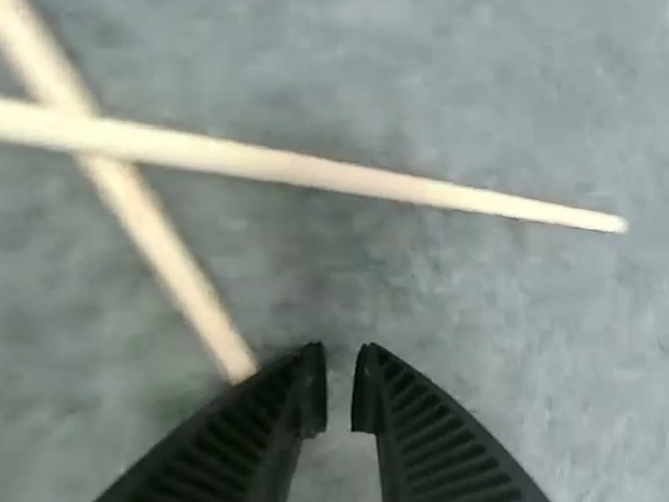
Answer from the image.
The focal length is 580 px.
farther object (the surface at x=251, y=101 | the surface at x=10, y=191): The surface at x=251, y=101
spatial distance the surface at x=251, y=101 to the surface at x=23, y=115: 4.6 centimetres
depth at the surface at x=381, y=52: 15.1 centimetres
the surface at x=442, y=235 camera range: 16.7 centimetres
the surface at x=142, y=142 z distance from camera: 11.4 centimetres
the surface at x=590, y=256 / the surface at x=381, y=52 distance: 11.6 centimetres
